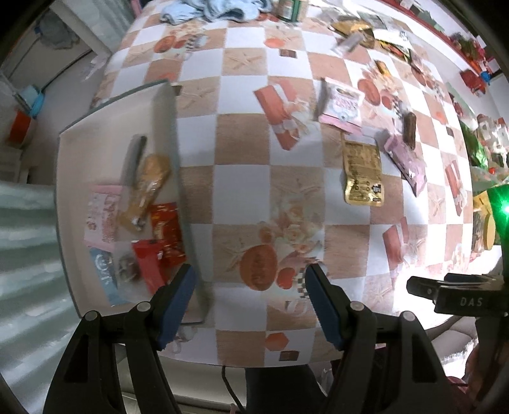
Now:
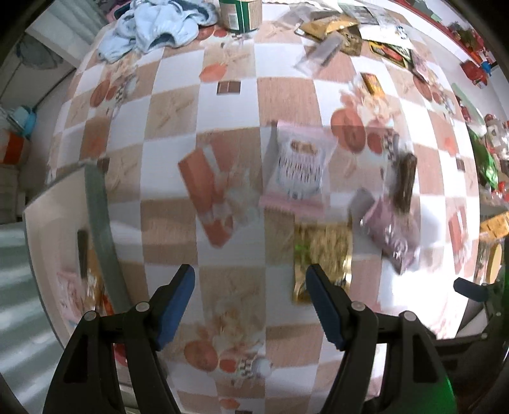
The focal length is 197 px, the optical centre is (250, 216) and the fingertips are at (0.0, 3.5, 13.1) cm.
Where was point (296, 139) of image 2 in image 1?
[339, 87]
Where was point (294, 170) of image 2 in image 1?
[341, 102]
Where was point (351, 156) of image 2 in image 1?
[372, 107]
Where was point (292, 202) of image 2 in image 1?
[341, 121]
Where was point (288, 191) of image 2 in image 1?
[338, 114]
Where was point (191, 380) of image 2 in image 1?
[239, 309]
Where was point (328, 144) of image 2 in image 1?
[359, 94]
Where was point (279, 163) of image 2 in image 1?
[331, 98]
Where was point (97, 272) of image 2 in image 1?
[155, 175]
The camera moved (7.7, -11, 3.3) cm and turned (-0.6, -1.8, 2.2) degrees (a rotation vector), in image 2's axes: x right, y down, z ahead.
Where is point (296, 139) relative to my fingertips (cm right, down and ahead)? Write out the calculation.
In image 1: (339, 87)
Lens distortion: too large to triangulate
Depth by eye ≈ 16.9 cm
Right of the camera ≈ 4.2 cm
Down from the camera ≈ -7.2 cm
From the fingertips = (right, down, depth) - fingertips = (4.2, -7.2, 16.9) - (0.0, 3.5, 13.1) = (4.2, -10.7, 3.8) cm
Is that point where the fingertips would close? no
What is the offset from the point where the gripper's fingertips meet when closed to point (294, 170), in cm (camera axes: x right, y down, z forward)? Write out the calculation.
In image 1: (341, 102)
Lens distortion: too large to triangulate
Depth by eye ≈ 16.2 cm
Right of the camera ≈ 3.7 cm
Down from the camera ≈ -4.0 cm
From the fingertips = (right, down, depth) - fingertips = (3.7, -4.0, 16.2) - (0.0, 3.5, 13.1) = (3.7, -7.5, 3.1) cm
Is that point where the fingertips would close? no
